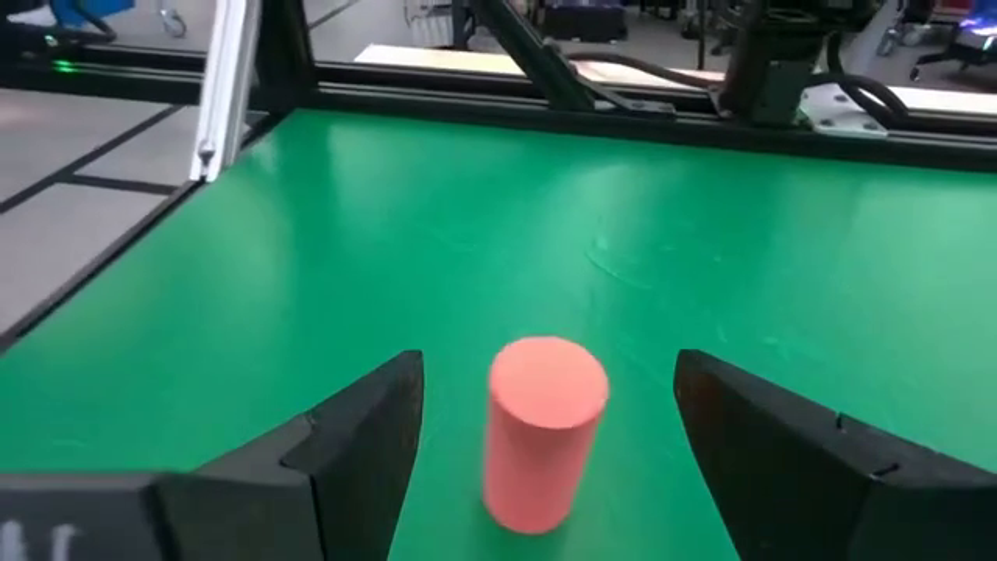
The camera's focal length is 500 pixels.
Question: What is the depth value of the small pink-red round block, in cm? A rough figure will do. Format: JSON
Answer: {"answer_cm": 11}

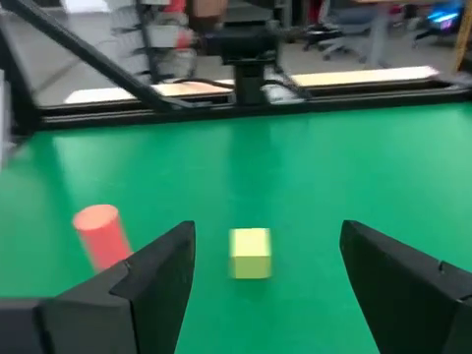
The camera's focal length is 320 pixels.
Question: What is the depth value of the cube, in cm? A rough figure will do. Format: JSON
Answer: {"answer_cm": 25}

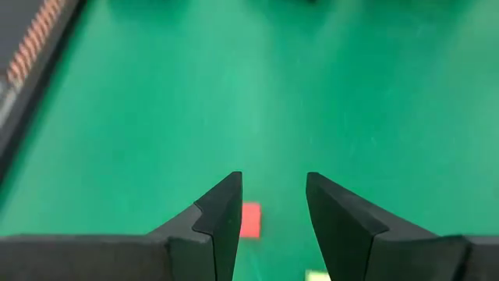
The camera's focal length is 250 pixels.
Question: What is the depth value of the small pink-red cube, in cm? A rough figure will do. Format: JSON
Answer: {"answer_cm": 25}

